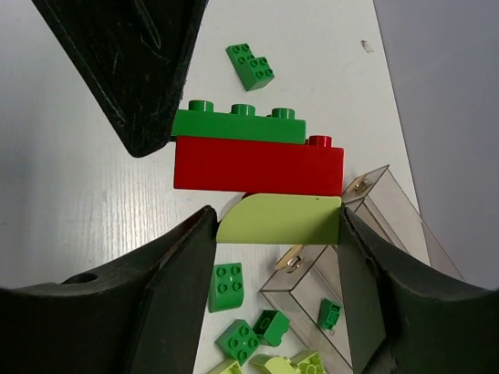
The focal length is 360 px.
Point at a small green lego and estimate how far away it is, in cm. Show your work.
Location: (238, 341)
Edge pixels: (226, 329), (252, 353)
Apparent span = √((252 − 226)² + (353 − 329)²) = 35 px
True span ≈ 3.6 cm
Depth = focal length × true span / apparent span = 360 × 3.6 / 35 = 37.0 cm
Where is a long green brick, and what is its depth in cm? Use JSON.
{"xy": [197, 120], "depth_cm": 12.9}
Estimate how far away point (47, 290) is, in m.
0.064
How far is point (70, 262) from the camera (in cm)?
31.1
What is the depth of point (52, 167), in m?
0.324
